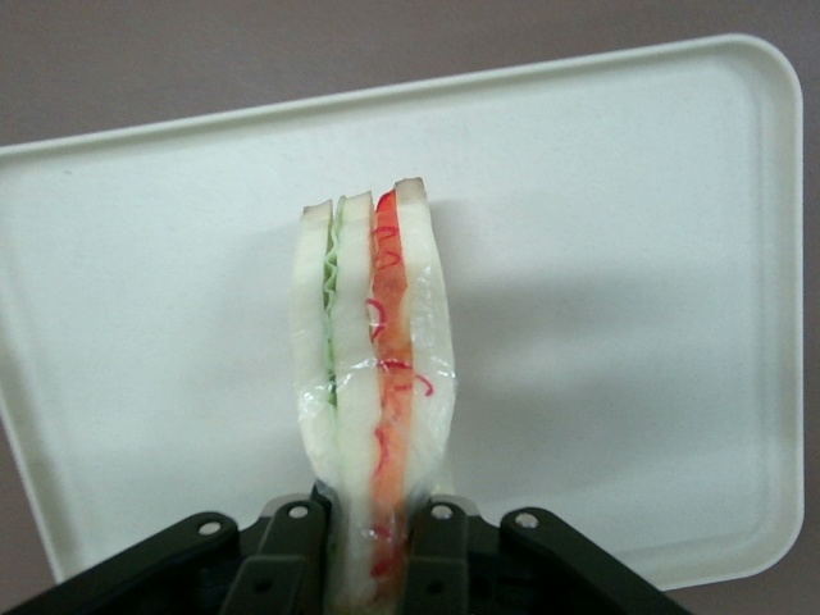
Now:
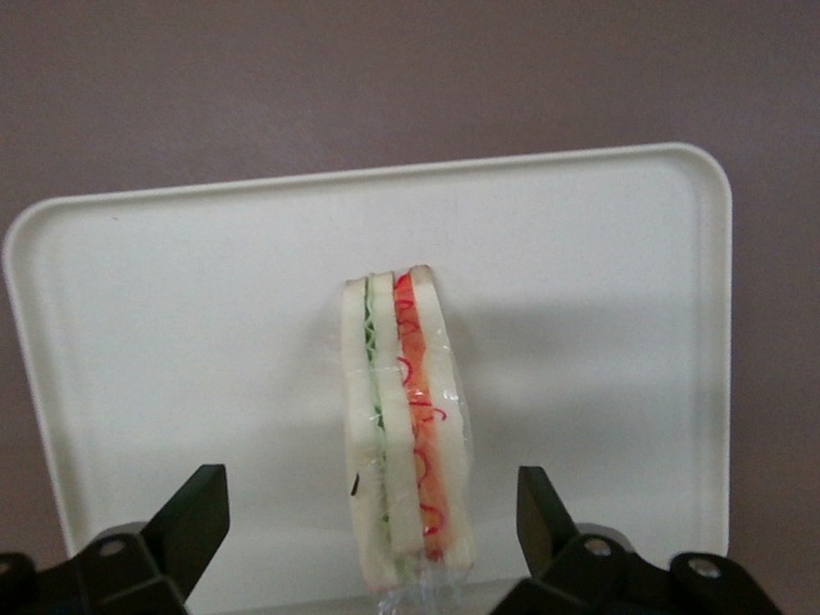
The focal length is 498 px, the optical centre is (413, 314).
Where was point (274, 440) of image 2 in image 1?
[272, 421]
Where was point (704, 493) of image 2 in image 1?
[773, 458]
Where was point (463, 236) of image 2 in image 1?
[476, 168]
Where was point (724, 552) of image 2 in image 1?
[801, 525]
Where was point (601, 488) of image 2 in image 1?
[652, 458]
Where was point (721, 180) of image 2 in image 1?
[789, 76]
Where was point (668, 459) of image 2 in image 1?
[730, 420]
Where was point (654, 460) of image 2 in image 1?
[713, 422]
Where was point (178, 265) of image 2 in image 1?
[146, 224]
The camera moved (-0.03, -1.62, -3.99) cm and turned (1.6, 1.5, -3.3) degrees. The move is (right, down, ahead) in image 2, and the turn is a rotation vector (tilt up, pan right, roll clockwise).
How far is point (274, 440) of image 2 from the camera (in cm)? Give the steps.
In image 1: (272, 421)
Lens distortion: small
With the camera's turn undone = (272, 421) rotated by (-1.6, -1.5, 3.3) degrees = (250, 428)
Shift in x = 250 - 274 = -24 px
Pixels from centre = 250 - 413 = -163 px
Depth = (focal length × move right - pixels from centre × move ahead) / shift = (498 × (-0.03) - (-163) × (-3.99)) / (-24) = (-14.94 - 650.37) / (-24) = -665.31 / (-24) = 27.7 cm
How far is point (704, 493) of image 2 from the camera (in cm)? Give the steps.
In image 1: (773, 458)
Lens distortion: small
With the camera's turn undone = (773, 458) rotated by (-1.6, -1.5, 3.3) degrees = (748, 490)
Shift in x = 748 - 704 = 44 px
Pixels from centre = 748 - 413 = 335 px
Depth = (focal length × move right - pixels from centre × move ahead) / shift = (498 × (-0.03) - 335 × (-3.99)) / 44 = (-14.94 - (-1336.65)) / 44 = 1321.71 / 44 = 30.0 cm
